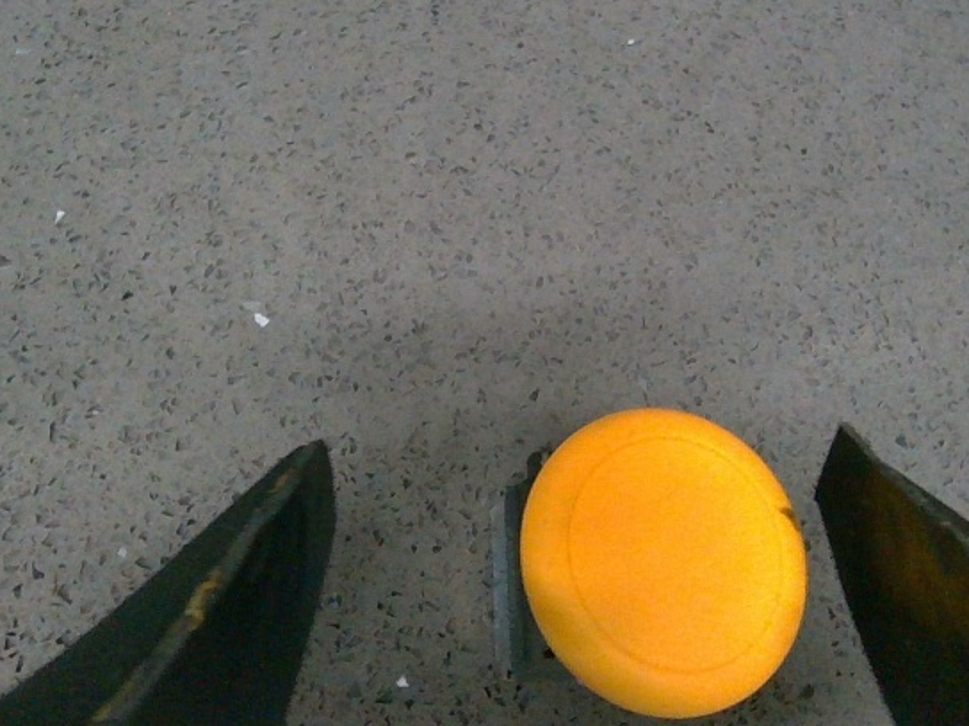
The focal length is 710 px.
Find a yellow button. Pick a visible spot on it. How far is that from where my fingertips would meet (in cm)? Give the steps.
Where the fingertips would meet: pixel (562, 459), depth ≈ 10.2 cm
Yellow button: pixel (665, 548), depth ≈ 8.9 cm
Ahead = object depth - fingertip depth = 8.9 - 10.2 = -1.3 cm
Right of the fingertips ≈ 1.2 cm
Down from the fingertips ≈ 0.9 cm
Straight-line distance = sqrt(ahead^2 + right^2 + down^2) = sqrt((-1.3)^2 + 1.2^2 + 0.9^2) = 2.0 cm
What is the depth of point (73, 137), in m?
0.186
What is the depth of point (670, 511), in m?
0.092
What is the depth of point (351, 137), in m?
0.199
